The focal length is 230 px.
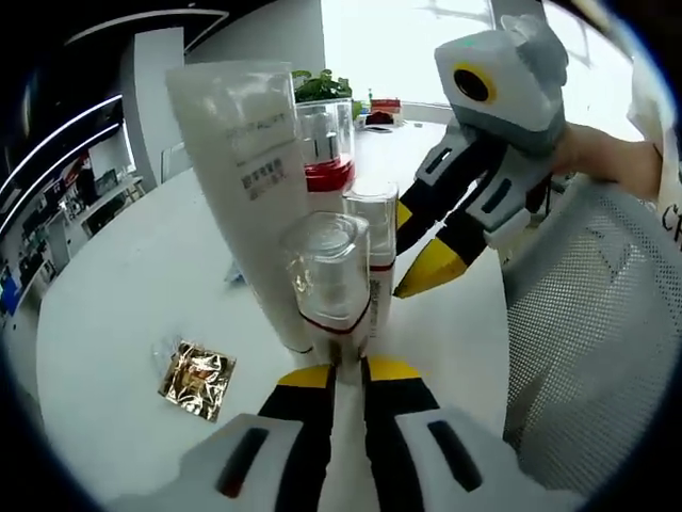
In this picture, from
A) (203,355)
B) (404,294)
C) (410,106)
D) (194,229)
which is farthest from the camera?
(410,106)

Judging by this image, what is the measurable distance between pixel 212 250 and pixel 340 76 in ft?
7.912

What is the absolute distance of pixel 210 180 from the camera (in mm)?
58

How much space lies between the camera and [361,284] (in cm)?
8.3

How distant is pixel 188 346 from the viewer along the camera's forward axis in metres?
0.164

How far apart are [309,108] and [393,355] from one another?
173mm

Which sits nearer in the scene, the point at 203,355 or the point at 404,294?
the point at 404,294

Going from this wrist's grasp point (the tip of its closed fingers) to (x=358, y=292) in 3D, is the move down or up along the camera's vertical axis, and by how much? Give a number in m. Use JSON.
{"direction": "up", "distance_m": 0.037}

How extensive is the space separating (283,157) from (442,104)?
2358 millimetres

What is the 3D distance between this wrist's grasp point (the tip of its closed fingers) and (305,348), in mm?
25

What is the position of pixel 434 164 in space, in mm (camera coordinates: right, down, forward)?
(63, -65, 144)

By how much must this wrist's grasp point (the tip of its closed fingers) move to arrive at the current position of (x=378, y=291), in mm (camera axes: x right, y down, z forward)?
(22, -29, 6)

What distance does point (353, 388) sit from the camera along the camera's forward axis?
0.465 feet

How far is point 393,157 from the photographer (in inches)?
22.88

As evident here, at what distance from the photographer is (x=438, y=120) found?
1778mm

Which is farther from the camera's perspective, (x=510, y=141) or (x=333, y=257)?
(x=510, y=141)

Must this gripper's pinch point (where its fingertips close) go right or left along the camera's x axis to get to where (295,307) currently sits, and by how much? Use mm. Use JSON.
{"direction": "left", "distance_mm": 23}

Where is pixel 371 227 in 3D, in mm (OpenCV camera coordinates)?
(12, -13, 105)

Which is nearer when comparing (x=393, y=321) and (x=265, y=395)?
(x=265, y=395)

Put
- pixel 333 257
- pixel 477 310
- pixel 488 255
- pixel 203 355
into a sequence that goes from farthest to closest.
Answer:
pixel 488 255 → pixel 477 310 → pixel 203 355 → pixel 333 257

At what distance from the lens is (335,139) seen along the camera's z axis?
0.111m

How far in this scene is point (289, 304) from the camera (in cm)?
10.5

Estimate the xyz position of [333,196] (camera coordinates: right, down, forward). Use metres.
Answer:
(-0.007, -0.031, 0.116)

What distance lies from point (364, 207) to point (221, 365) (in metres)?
0.171

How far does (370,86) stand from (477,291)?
237.8 cm

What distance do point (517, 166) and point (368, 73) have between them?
7.913 feet

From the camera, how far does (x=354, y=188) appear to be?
4.22 inches
